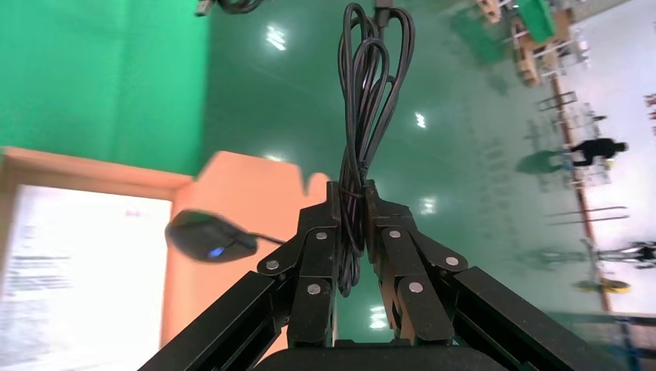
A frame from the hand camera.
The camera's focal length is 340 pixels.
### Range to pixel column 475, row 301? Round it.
Around 9 centimetres.

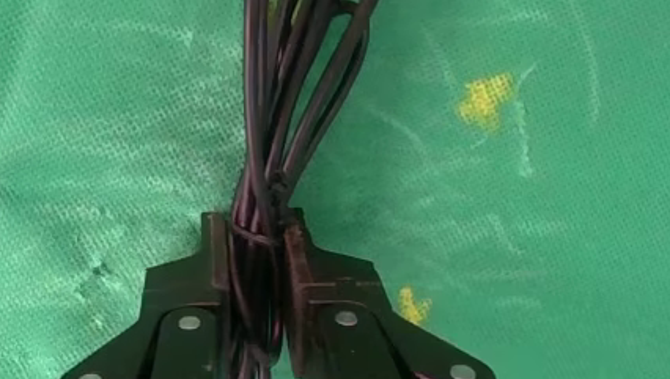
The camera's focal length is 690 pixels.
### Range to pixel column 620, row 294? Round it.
Around 21 centimetres.

